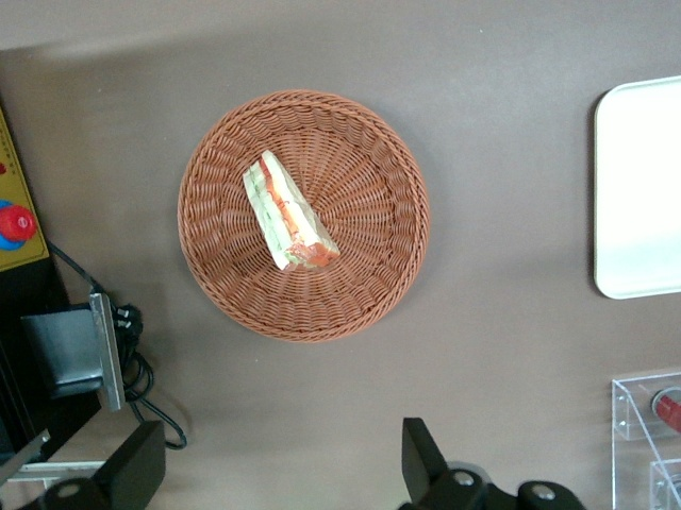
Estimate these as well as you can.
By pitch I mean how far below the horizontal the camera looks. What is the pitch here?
roughly 77 degrees
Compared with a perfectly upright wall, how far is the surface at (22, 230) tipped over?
roughly 1 degree
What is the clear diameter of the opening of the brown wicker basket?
roughly 27.5 cm
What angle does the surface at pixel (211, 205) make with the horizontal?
roughly 53 degrees
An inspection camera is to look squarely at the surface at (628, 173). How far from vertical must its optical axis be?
roughly 0 degrees
